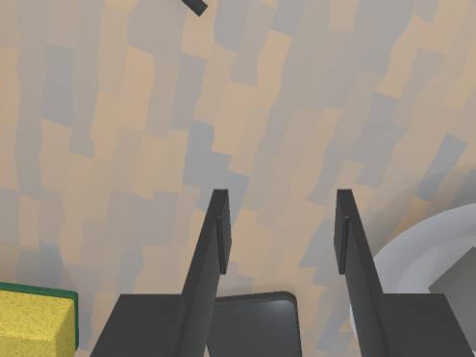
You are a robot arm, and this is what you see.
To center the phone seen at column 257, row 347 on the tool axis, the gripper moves 2.0 cm to the left and 18.6 cm down.
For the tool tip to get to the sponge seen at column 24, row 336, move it 16.0 cm to the left, 12.7 cm down and 6.2 cm forward.
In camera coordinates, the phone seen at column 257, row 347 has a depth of 31.6 cm.
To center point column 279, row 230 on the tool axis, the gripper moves 0.2 cm to the left and 7.9 cm down.
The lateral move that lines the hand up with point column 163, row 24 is 5.9 cm to the left.
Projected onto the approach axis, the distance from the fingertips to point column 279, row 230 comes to 10.5 cm.
